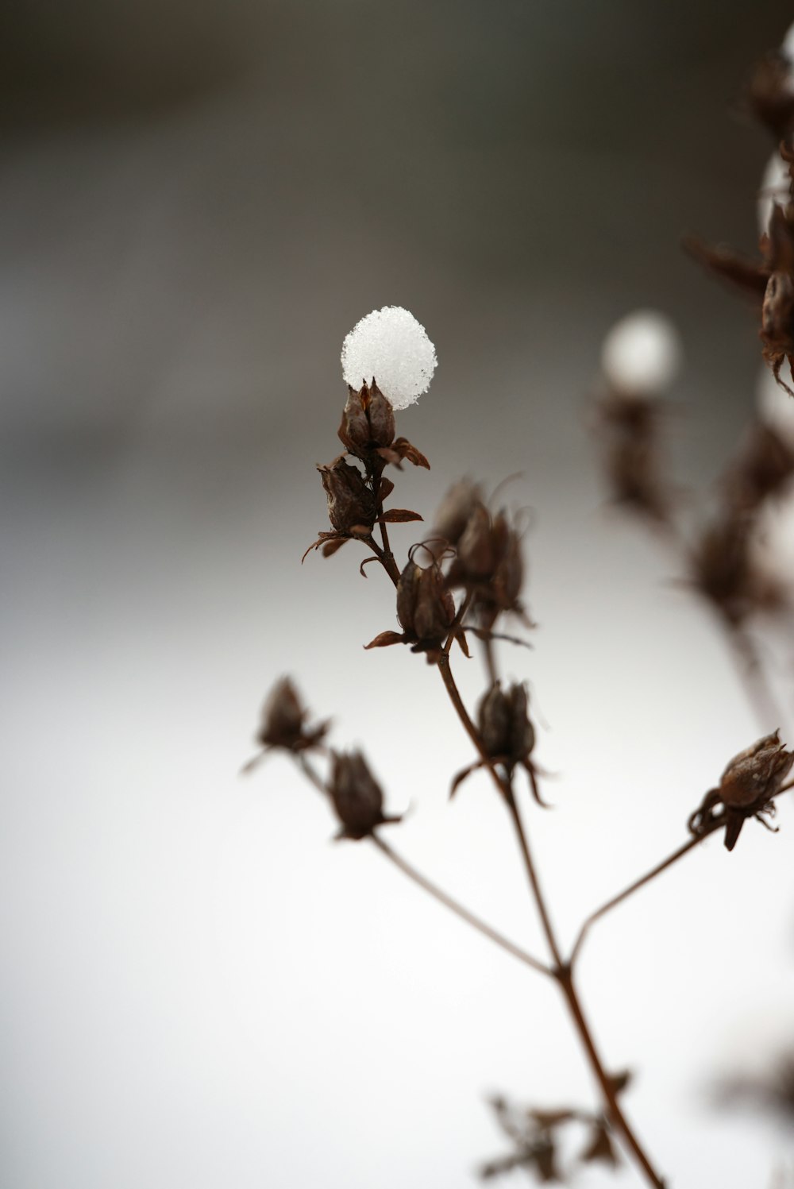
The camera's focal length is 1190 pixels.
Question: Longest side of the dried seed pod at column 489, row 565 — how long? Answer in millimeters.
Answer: 11 mm, roughly.

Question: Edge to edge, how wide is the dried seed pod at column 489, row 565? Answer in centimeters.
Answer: Approximately 0.6 cm.

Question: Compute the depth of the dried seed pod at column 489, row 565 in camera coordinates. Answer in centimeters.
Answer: The dried seed pod at column 489, row 565 sits about 10.4 cm away.

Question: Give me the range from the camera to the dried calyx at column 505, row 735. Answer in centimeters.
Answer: I'd estimate 10.2 cm.

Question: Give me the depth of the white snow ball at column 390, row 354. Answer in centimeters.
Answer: The camera is 9.9 cm from the white snow ball at column 390, row 354.

